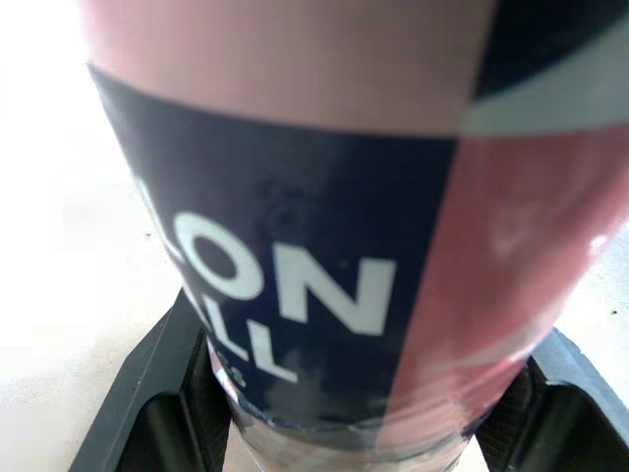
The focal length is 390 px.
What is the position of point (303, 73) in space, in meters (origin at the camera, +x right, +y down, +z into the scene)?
(-0.001, -0.015, 0.035)

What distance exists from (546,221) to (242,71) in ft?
0.12

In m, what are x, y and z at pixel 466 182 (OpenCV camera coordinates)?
(0.015, -0.005, 0.039)

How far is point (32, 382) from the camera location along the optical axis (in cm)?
9.9

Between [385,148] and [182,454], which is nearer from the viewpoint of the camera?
[385,148]

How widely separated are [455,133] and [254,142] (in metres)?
0.02

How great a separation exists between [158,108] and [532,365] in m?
0.07

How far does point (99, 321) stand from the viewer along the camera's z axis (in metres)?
0.11

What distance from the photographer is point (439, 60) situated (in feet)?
0.11

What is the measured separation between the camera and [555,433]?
6.2 centimetres

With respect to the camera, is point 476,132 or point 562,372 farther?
point 562,372

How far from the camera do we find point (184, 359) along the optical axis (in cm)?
6.4

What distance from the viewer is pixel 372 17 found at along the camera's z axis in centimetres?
3.2

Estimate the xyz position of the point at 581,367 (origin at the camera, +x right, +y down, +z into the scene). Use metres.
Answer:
(0.043, 0.021, 0.062)

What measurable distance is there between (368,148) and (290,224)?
0.01 metres

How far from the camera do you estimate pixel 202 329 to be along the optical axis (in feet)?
0.22

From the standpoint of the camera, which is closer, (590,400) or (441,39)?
(441,39)

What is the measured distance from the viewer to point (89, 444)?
0.05 metres

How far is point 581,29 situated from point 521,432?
6.0cm

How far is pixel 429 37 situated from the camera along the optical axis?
3.2 centimetres
